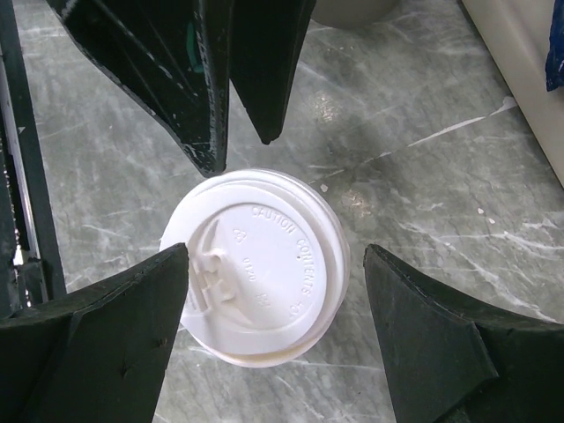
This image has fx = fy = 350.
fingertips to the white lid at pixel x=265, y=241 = 0.7 centimetres
